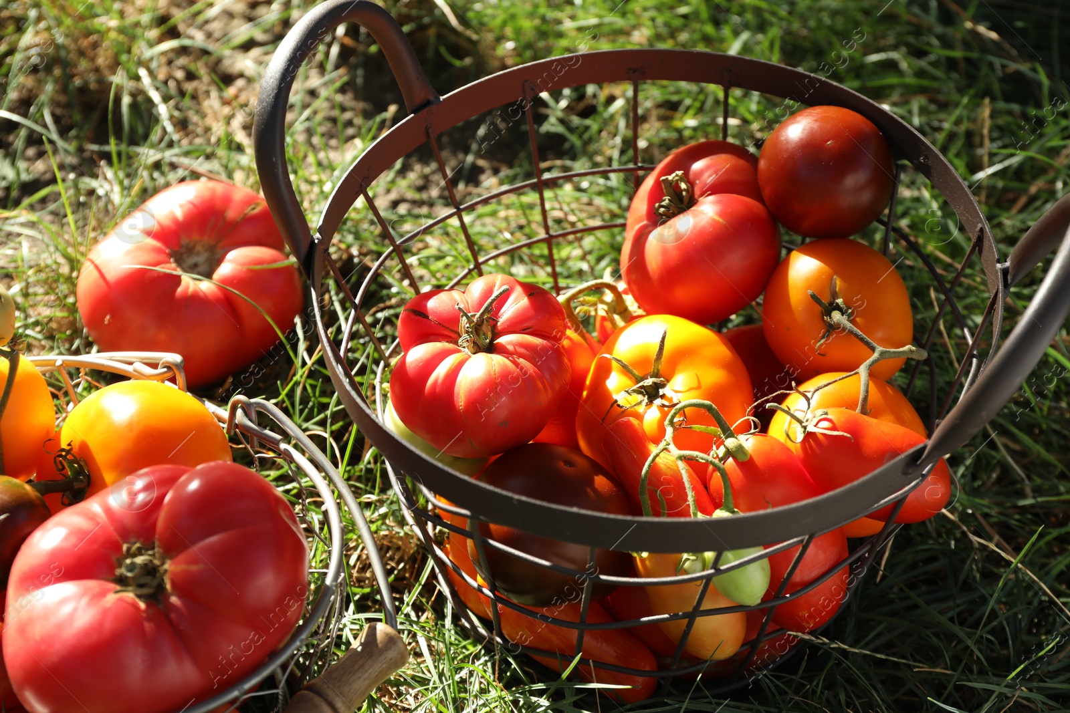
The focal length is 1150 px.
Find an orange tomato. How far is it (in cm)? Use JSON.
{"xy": [679, 372], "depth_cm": 48.2}
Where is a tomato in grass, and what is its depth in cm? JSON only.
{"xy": [192, 279], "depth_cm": 59.6}
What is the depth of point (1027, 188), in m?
0.70
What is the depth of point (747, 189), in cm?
52.8
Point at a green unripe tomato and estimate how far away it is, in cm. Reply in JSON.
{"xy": [428, 448], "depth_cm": 47.4}
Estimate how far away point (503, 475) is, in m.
0.45
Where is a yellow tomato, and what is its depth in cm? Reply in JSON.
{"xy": [142, 432], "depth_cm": 44.4}
